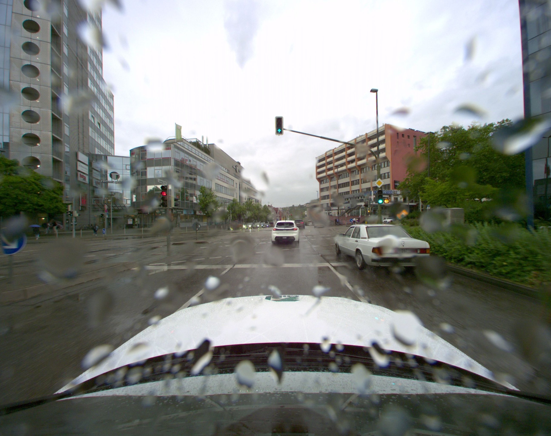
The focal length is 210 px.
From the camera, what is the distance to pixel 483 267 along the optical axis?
17.4 ft

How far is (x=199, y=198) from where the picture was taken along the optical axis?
1729 inches

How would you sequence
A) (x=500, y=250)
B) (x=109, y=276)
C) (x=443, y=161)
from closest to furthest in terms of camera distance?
(x=500, y=250) < (x=109, y=276) < (x=443, y=161)

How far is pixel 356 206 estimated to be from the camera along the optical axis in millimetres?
61706

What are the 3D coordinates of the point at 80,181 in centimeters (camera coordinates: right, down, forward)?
(-3864, -683, 4007)

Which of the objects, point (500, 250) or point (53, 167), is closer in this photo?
point (500, 250)

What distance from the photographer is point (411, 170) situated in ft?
122

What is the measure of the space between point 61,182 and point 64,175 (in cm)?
142

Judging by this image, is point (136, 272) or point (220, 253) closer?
point (136, 272)

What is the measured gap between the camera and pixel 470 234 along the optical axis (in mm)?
6167

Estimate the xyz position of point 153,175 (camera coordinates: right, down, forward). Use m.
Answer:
(-23.82, -7.76, 39.11)

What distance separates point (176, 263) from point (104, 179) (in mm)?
51508

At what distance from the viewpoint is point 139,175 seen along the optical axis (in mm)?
39767

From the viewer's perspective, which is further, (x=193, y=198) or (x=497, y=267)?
(x=193, y=198)

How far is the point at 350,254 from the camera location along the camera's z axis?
7.13 metres

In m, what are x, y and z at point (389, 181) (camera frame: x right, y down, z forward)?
(34.95, -11.05, 65.23)

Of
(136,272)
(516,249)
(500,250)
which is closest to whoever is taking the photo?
(516,249)

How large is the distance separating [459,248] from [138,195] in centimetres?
5847

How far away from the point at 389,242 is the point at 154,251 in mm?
10198

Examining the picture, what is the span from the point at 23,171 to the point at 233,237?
104ft

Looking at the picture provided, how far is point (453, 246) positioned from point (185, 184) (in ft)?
147

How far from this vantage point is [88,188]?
43.8 meters

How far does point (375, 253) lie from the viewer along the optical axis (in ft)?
17.4
